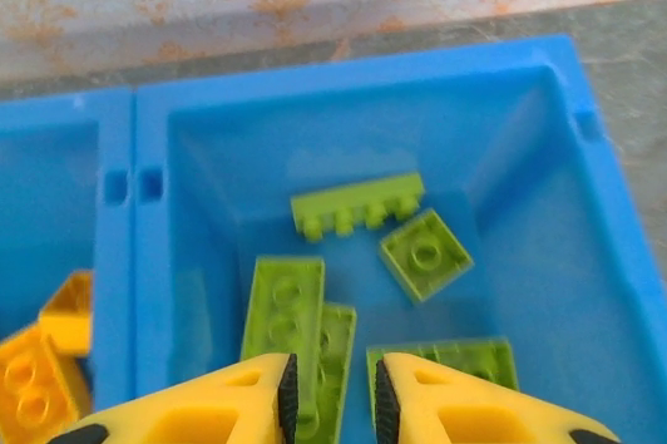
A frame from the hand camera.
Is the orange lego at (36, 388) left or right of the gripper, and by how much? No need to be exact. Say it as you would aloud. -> Left by thirteen centimetres.
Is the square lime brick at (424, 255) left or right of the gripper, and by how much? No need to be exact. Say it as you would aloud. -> Right by four centimetres.
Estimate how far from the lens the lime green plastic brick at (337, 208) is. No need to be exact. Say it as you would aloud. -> Twenty-three centimetres.
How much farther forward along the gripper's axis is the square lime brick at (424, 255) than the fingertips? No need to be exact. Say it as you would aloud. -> Thirteen centimetres.
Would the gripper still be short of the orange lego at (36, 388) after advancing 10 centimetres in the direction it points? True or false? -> False.
